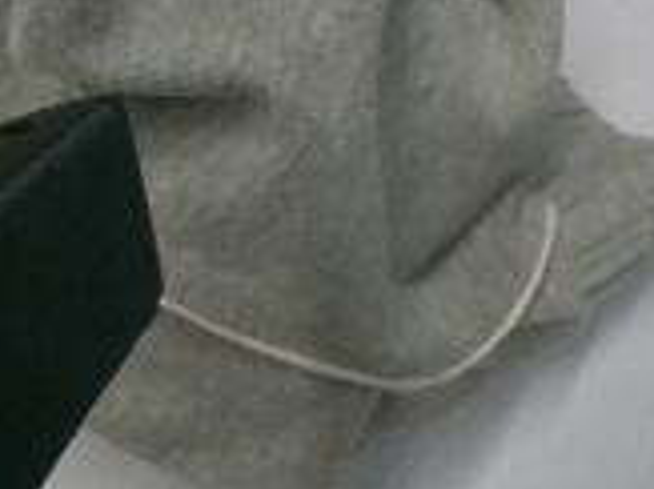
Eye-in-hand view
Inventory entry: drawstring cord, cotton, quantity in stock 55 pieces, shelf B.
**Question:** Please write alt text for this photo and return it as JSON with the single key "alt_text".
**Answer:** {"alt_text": "Close-up of rumpled grey fabric with a thin pale cord curving across it, beside a dark angular object."}

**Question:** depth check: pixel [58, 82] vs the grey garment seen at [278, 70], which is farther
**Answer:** pixel [58, 82]

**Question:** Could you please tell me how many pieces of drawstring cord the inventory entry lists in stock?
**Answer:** The entry lists 55 pieces in stock.

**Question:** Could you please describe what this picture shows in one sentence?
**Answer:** A crumpled piece of soft grey fabric with a pale cord lying across it rests on a light surface, with a dark angular object at the left edge.

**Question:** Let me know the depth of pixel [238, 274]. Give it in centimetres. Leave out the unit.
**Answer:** 14.6

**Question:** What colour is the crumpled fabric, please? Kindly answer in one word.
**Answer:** Grey

